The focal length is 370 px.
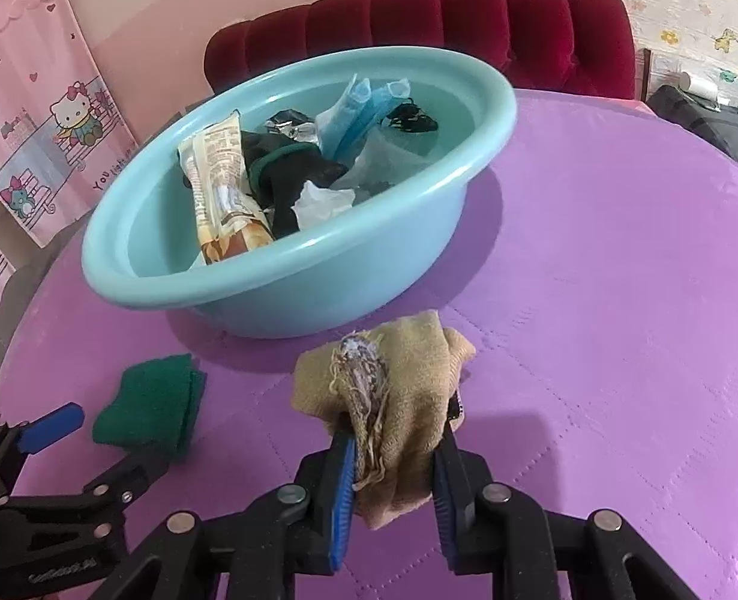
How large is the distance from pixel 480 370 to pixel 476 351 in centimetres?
1.1

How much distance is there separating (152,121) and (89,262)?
1499 mm

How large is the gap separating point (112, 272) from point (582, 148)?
34.4cm

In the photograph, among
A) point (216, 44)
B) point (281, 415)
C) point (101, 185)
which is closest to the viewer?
point (281, 415)

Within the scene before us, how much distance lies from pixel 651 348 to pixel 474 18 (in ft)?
3.136

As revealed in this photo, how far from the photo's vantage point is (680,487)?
4.03 inches

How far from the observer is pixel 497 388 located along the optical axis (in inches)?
6.36

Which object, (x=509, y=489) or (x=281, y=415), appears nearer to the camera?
(x=509, y=489)

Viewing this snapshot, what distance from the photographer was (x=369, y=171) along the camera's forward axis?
0.202 meters

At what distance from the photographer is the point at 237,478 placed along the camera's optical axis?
16.5 cm

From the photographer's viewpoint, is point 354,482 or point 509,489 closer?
point 509,489

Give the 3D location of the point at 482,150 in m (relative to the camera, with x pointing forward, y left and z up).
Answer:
(0.123, -0.040, 0.055)

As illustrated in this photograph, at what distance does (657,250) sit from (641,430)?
4.85 inches

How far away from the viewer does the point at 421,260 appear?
183 millimetres

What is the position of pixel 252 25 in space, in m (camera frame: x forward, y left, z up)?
(0.848, 0.362, 0.833)

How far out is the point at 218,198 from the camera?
208 millimetres

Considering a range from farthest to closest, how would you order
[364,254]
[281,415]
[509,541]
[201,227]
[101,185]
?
[101,185], [201,227], [281,415], [364,254], [509,541]

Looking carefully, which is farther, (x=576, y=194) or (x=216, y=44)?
(x=216, y=44)

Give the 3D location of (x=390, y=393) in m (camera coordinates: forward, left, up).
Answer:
(0.110, -0.007, -0.028)

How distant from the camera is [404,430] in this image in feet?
0.337

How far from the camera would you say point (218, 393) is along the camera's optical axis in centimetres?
19.9

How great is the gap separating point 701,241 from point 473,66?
0.633 feet

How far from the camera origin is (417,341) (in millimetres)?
119
